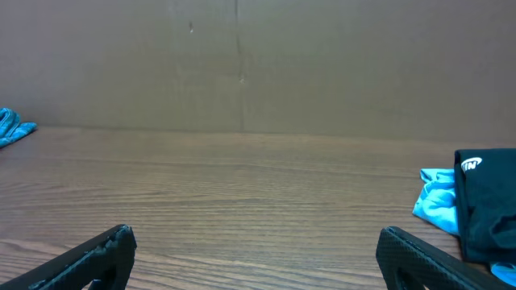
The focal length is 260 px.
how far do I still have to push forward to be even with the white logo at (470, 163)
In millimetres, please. Roughly 239 millimetres.
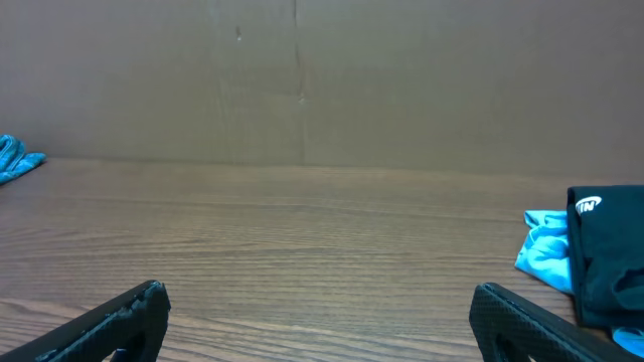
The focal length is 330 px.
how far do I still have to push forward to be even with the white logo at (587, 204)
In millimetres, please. Roughly 239 millimetres.
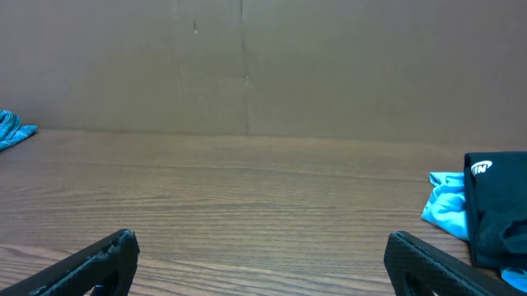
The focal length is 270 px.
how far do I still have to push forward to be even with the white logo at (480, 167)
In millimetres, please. Roughly 239 millimetres.
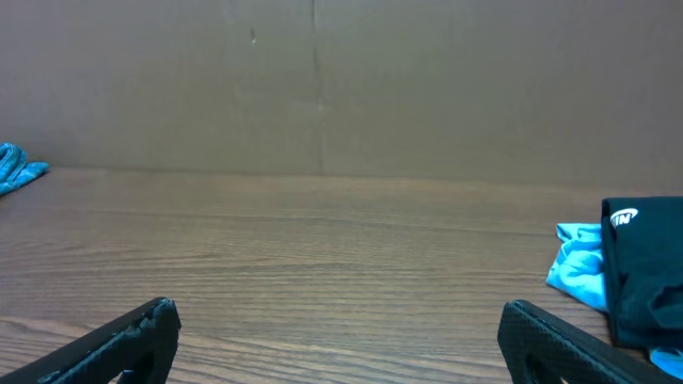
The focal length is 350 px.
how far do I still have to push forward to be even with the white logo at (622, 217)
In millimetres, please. Roughly 239 millimetres.
